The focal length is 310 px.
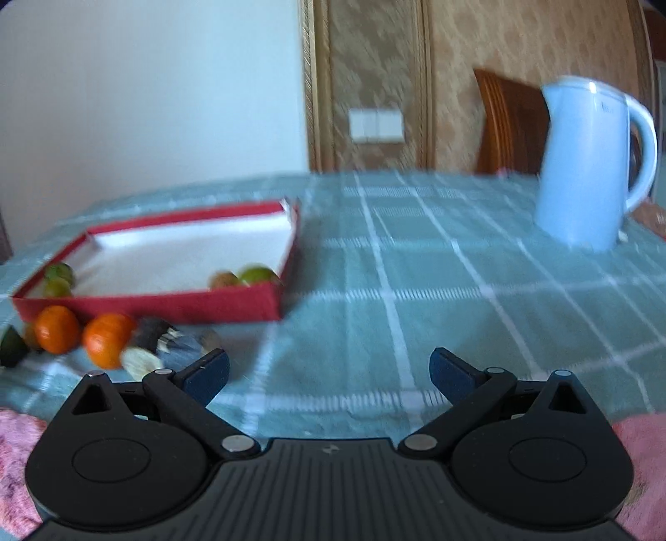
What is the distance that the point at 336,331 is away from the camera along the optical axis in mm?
218

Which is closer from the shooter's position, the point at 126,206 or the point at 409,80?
the point at 126,206

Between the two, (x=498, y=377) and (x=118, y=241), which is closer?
(x=498, y=377)

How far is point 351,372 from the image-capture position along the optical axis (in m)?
0.18

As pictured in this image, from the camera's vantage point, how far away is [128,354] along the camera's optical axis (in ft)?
0.52

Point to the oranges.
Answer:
[57, 329]

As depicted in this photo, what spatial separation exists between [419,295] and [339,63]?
800 millimetres

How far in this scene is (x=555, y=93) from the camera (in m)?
0.28

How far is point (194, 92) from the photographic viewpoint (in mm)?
752

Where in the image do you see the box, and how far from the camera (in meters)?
[167,306], 0.212 meters

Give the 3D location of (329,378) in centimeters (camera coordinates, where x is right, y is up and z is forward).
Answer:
(0.0, -6.1, 18.0)

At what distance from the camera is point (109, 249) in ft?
1.21

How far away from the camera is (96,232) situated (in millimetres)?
363

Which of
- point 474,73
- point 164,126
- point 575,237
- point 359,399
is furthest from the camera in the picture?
point 474,73

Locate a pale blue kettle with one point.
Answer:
(591, 167)

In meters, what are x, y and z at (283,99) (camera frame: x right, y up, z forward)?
(-0.142, 0.544, 0.837)

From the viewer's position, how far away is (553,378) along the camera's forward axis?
2.84 inches

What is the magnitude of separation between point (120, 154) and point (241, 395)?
0.97m

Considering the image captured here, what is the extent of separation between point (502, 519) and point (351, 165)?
94.6cm

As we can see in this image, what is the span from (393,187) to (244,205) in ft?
0.95
